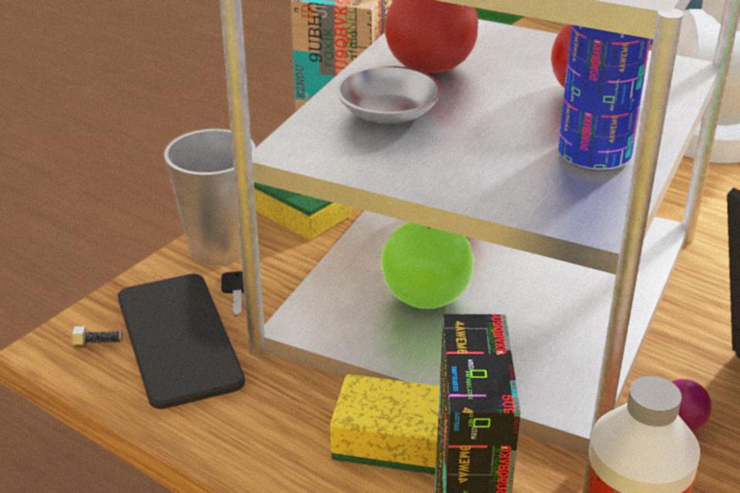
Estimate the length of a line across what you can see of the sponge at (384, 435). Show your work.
Real span ≈ 6.4 cm
Endpoints: (380, 466), (392, 380)
Apparent span = √((392 - 380)² + (466 - 380)²) = 87 px
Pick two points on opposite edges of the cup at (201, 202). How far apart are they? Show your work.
Real span ≈ 12.1 cm
Endpoints: (196, 131), (207, 264)
Apparent span = √((207 - 196)² + (264 - 131)²) = 133 px
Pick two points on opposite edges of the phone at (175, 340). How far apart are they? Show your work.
Real span ≈ 7.6 cm
Endpoints: (134, 353), (224, 326)
Apparent span = √((224 - 134)² + (353 - 326)²) = 94 px
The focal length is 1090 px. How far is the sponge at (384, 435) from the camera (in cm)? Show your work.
Depth = focal length × real span / apparent span = 1090 × 6.4 / 87 = 80.2 cm
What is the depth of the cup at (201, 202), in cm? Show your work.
Depth = focal length × real span / apparent span = 1090 × 12.1 / 133 = 99.2 cm
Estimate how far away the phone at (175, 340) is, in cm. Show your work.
Depth = focal length × real span / apparent span = 1090 × 7.6 / 94 = 88.1 cm
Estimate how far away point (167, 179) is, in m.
2.280
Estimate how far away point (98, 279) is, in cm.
199.2
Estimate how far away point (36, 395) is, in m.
0.868
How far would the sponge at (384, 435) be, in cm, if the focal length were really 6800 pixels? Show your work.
Depth = focal length × real span / apparent span = 6800 × 6.4 / 87 = 500.2 cm
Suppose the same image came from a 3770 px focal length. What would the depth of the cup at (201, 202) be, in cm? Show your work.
Depth = focal length × real span / apparent span = 3770 × 12.1 / 133 = 343.0 cm
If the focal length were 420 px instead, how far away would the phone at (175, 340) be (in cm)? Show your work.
Depth = focal length × real span / apparent span = 420 × 7.6 / 94 = 34.0 cm
